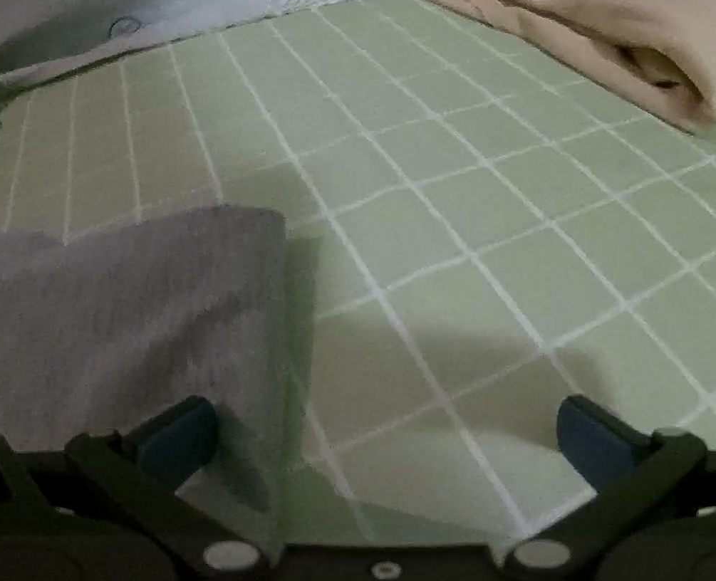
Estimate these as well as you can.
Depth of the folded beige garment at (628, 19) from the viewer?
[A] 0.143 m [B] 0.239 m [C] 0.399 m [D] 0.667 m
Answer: B
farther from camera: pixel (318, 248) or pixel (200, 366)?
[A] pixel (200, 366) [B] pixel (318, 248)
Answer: B
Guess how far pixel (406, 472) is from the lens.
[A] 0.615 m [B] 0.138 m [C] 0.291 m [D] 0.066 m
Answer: B
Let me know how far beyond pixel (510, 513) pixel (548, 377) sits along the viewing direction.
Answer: 0.026 m
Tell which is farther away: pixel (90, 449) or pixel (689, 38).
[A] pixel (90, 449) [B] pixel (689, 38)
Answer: B
